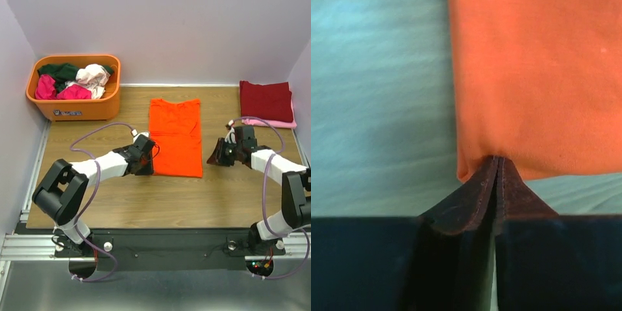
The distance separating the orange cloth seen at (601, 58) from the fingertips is 0.07 m.
